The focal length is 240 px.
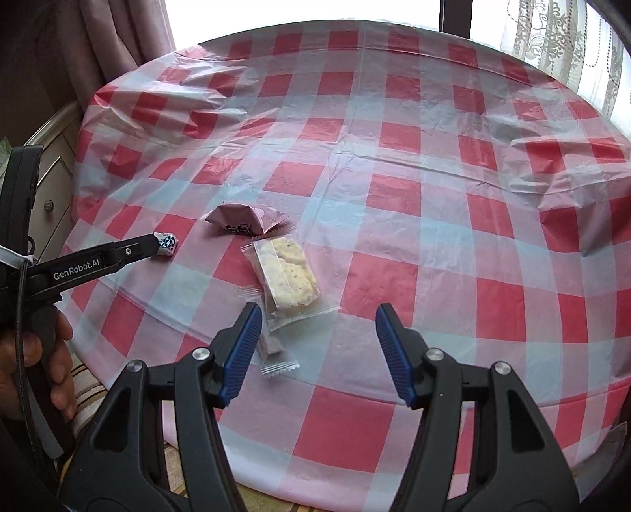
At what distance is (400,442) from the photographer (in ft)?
0.372

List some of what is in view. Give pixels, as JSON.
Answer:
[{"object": "clear cracker pack", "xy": [286, 272]}]

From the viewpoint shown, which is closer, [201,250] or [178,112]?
[201,250]

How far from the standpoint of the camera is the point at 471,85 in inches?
10.98

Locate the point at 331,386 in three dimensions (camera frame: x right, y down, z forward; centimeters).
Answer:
(0.8, 9.4, 14.1)

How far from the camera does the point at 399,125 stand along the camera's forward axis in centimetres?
29.9

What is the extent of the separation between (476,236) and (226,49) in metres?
0.587

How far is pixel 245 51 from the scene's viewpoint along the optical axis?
0.375 m

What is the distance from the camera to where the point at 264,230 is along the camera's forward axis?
199 millimetres

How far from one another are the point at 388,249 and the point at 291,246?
0.081m

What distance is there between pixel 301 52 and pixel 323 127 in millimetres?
200

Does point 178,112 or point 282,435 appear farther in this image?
point 178,112

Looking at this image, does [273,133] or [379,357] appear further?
[273,133]

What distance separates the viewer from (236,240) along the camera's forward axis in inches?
8.58

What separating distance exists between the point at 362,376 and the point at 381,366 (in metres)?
0.015

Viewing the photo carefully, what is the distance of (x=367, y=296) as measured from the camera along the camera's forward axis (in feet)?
0.585

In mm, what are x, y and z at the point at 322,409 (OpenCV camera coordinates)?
(2, 108, 132)

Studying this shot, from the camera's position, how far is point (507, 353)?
0.136m
